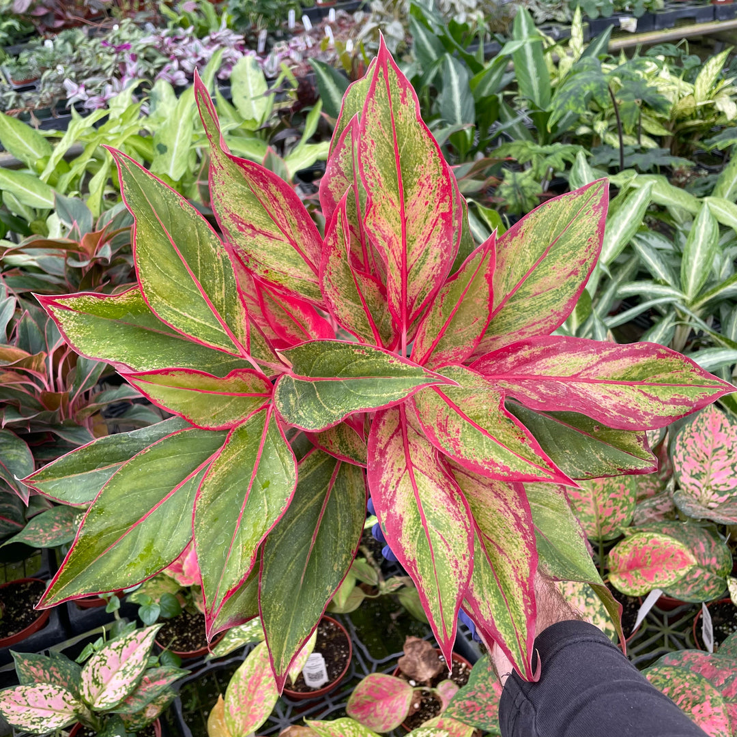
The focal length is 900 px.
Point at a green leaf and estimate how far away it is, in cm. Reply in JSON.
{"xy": [309, 553], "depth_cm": 65.8}
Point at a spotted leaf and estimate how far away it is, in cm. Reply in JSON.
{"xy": [405, 192], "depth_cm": 62.5}
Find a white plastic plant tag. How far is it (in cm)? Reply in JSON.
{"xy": [707, 628], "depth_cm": 101.0}
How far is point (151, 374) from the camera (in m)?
0.579
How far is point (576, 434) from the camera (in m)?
0.685
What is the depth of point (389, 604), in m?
1.212
